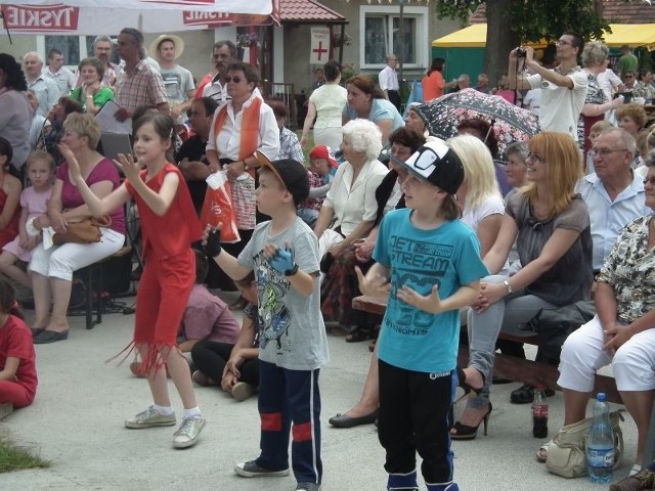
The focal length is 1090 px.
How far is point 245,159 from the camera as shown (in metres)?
8.73

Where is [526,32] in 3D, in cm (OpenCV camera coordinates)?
(446, -478, 2452)

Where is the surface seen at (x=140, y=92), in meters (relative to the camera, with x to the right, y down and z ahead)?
(-1.71, -1.40, 10.04)

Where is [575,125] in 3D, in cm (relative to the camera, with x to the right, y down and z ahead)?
(242, -117, 1067)

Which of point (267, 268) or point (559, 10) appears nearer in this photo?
point (267, 268)

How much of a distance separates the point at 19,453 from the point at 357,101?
16.5 feet

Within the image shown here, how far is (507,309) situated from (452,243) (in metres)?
1.52

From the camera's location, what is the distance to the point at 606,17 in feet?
118

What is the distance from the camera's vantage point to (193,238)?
5.75 meters

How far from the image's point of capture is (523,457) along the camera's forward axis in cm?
546

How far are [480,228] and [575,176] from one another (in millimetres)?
636

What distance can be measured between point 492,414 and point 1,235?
430cm

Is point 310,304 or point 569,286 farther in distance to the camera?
point 569,286

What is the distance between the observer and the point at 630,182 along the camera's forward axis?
21.3 feet

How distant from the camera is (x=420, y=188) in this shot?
4422 mm

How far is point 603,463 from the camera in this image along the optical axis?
5.07 metres

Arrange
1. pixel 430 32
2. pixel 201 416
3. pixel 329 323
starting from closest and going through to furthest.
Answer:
pixel 201 416 → pixel 329 323 → pixel 430 32

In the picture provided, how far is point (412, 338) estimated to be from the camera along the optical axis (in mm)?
4438

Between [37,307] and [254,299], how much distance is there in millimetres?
2973

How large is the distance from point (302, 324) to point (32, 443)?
1834 millimetres

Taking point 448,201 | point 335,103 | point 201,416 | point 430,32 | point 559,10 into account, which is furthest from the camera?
point 430,32

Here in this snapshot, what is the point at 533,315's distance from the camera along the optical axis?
5.79 m

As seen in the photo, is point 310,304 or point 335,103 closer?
point 310,304
